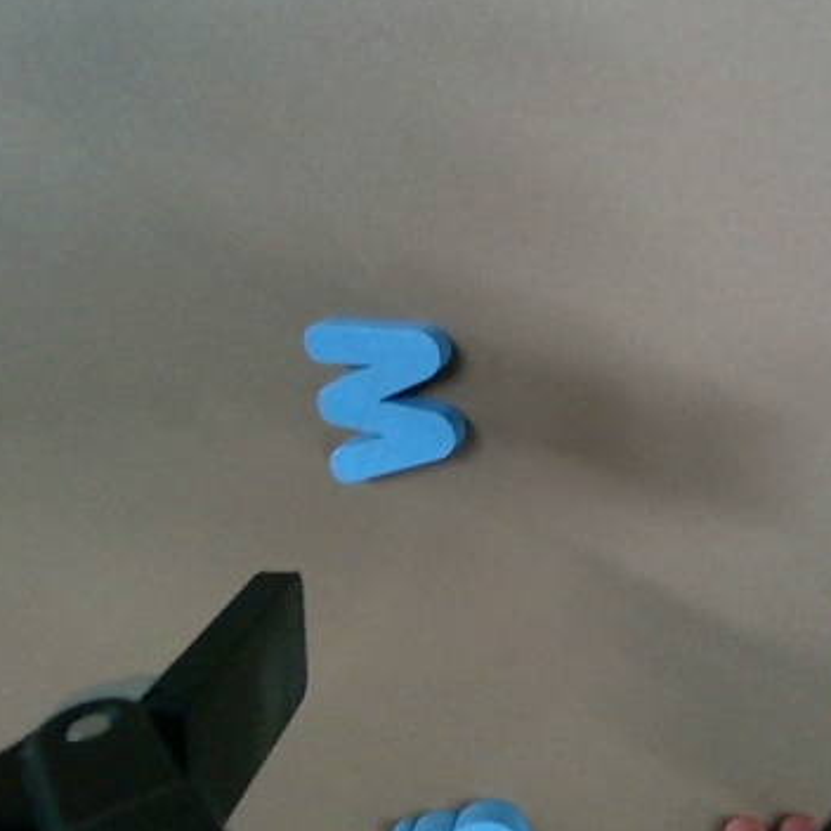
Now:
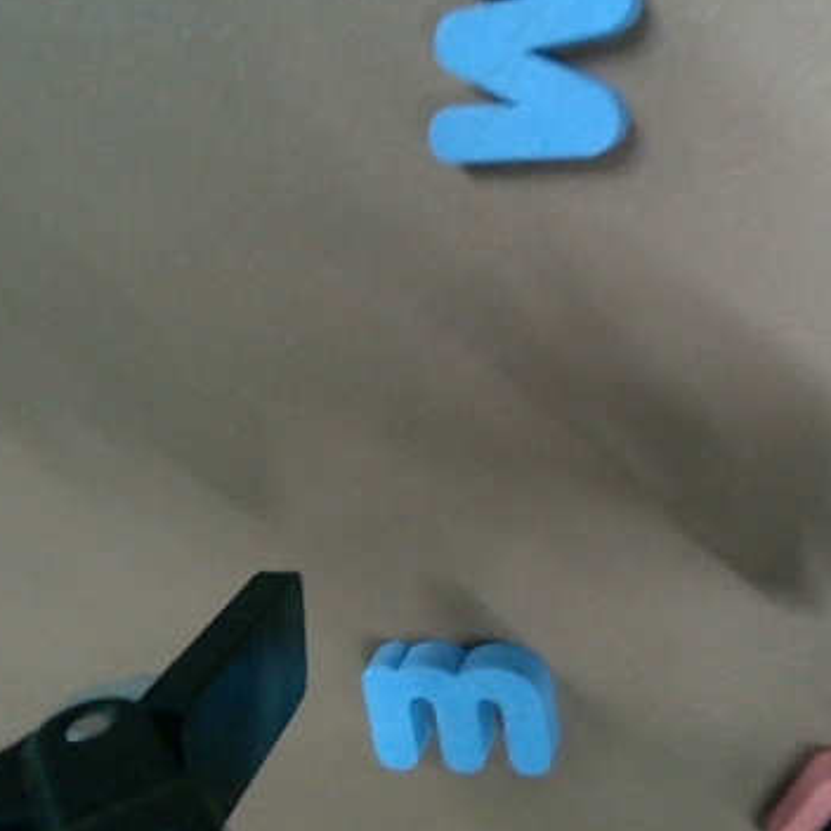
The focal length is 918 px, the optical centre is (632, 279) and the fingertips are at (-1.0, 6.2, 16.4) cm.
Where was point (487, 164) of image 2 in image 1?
[377, 477]
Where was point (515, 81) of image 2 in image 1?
[378, 422]
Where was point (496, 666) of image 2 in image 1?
[480, 820]
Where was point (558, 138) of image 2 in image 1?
[417, 451]
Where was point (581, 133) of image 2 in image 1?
[432, 444]
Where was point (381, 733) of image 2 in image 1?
out of view
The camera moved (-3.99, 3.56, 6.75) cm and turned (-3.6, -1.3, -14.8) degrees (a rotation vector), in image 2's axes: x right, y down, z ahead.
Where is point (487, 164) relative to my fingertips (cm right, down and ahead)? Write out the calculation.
Same point in image 1: (377, 477)
Lens distortion: small
Without the rotation = (377, 477) rotated by (3.6, 1.3, 14.8) degrees = (367, 349)
Disparity in y = 349 - 164 = 185 px
Pixels from centre = 349 - 279 = 70 px
Depth = (focal length * move down - pixels from centre * move ahead) / disparity = (918 * 3.56 - 70 * 6.75) / 185 = (3268.08 - 472.5) / 185 = 2795.58 / 185 = 15.1 cm
Right of the camera = (x - centre x) * depth / focal length = (487 - 632) * 15.1 / 918 = -2.4 cm
Down from the camera = (y - centre y) * depth / focal length = (164 - 279) * 15.1 / 918 = -1.9 cm
From the fingertips = (right, down, depth) - fingertips = (-2.4, -1.9, 15.1) - (-1.0, 6.2, 16.4) = (-1.4, -8.1, -1.3) cm
If I closed now, would that point be between the fingertips? no
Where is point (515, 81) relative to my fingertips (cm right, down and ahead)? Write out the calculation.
Same point in image 1: (378, 422)
Lens distortion: small
Without the rotation = (378, 422) rotated by (3.6, 1.3, 14.8) degrees = (381, 297)
Disparity in y = 297 - 81 = 216 px
Pixels from centre = 297 - 279 = 18 px
Depth = (focal length * move down - pixels from centre * move ahead) / disparity = (918 * 3.56 - 18 * 6.75) / 216 = (3268.08 - 121.5) / 216 = 3146.58 / 216 = 14.6 cm
Right of the camera = (x - centre x) * depth / focal length = (515 - 632) * 14.6 / 918 = -1.9 cm
Down from the camera = (y - centre y) * depth / focal length = (81 - 279) * 14.6 / 918 = -3.1 cm
From the fingertips = (right, down, depth) - fingertips = (-1.9, -3.1, 14.6) - (-1.0, 6.2, 16.4) = (-0.9, -9.3, -1.8) cm
If I closed now, would that point be between the fingertips? no
